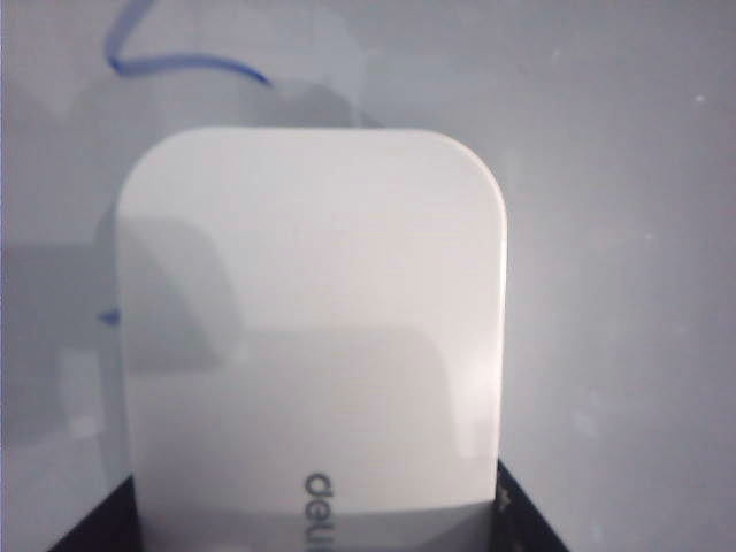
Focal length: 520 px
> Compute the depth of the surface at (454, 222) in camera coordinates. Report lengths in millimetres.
Relative to the camera, the surface at (454, 222) sits at a depth of 88 millimetres.
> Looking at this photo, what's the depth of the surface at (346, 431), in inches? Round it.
The z-distance from the camera to the surface at (346, 431) is 4 inches.
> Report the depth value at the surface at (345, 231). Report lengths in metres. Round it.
From where the picture was taken, the surface at (345, 231) is about 0.09 metres away.
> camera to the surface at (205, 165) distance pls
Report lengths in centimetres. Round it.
The z-distance from the camera to the surface at (205, 165) is 8 centimetres.
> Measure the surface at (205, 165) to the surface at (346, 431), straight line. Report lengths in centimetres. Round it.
The 3D distance between the surface at (205, 165) and the surface at (346, 431) comes to 5 centimetres.
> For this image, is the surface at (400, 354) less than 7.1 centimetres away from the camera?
no
